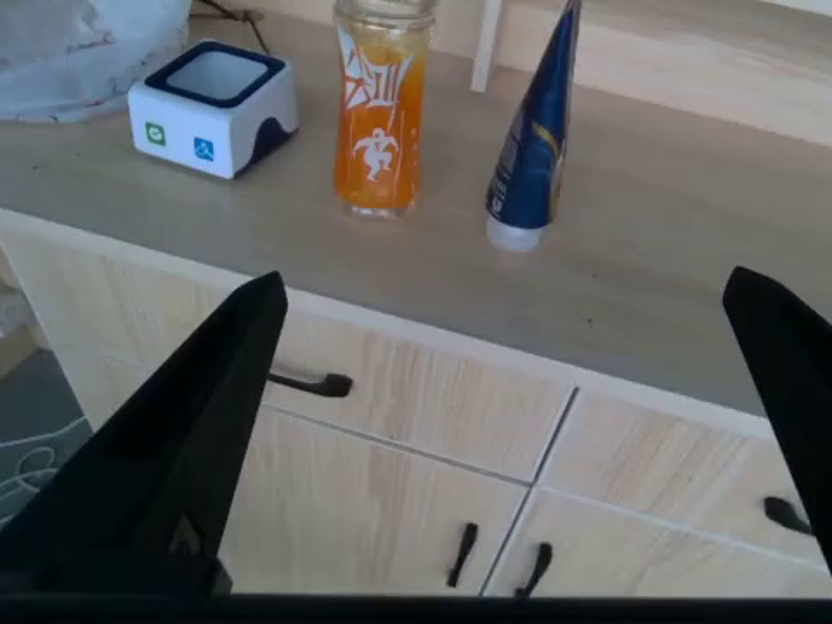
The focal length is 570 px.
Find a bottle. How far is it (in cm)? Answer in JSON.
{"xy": [383, 26], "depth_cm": 35.1}
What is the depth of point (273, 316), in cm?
11.5
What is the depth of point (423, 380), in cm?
42.8
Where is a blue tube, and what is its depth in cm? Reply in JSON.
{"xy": [522, 200], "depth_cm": 41.7}
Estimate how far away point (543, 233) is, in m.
0.497
